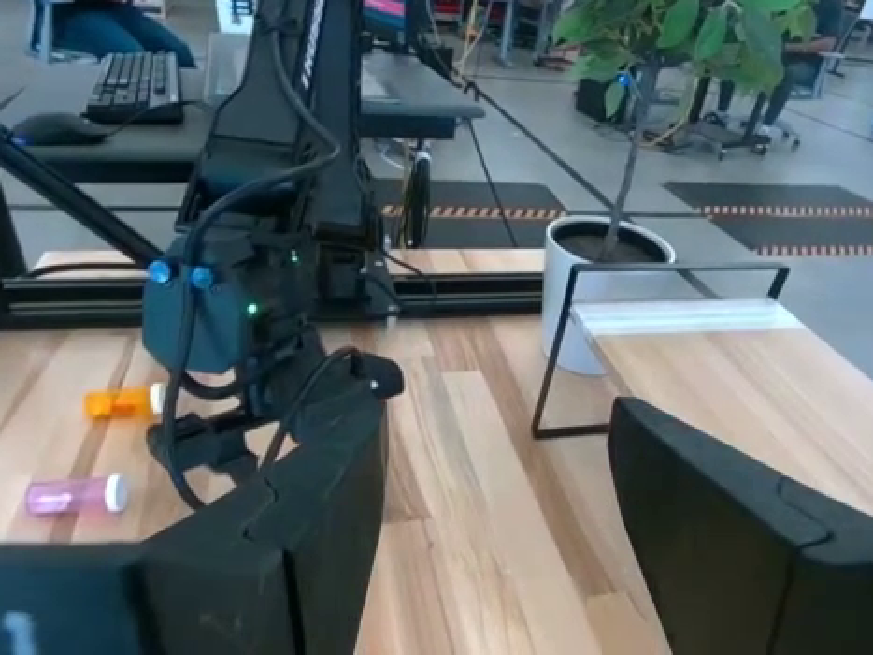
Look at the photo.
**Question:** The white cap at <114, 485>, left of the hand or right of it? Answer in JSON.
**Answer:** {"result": "left"}

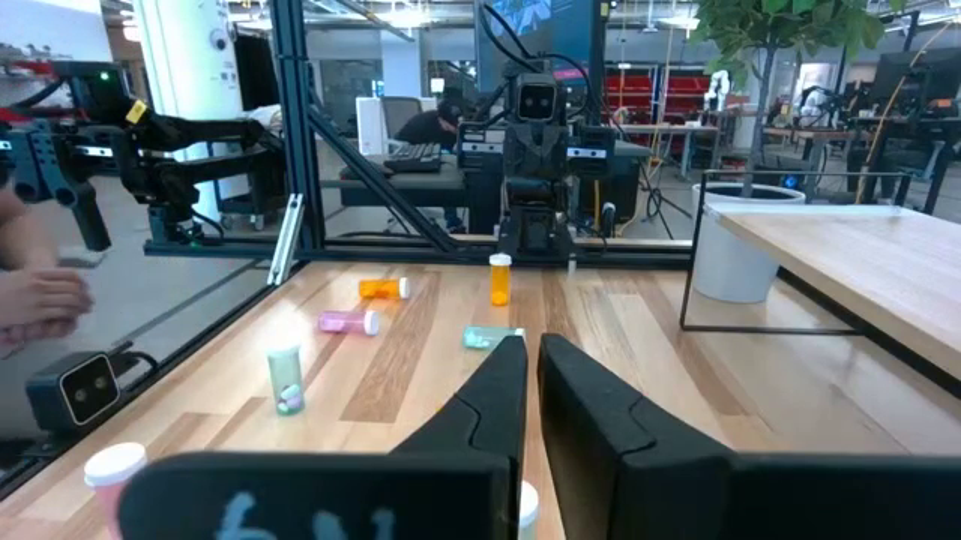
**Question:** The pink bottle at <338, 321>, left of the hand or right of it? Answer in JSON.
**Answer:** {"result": "left"}

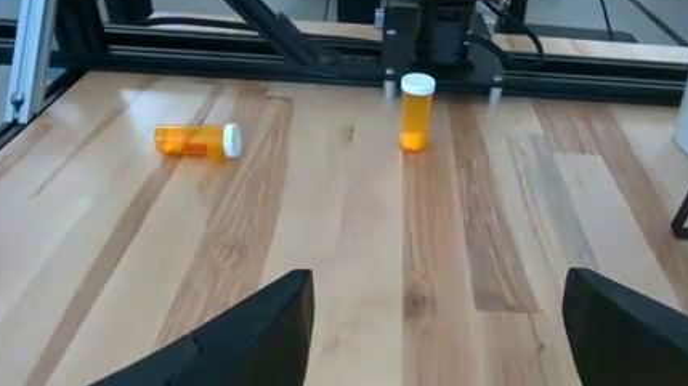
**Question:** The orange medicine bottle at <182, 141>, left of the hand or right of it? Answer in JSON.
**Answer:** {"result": "left"}

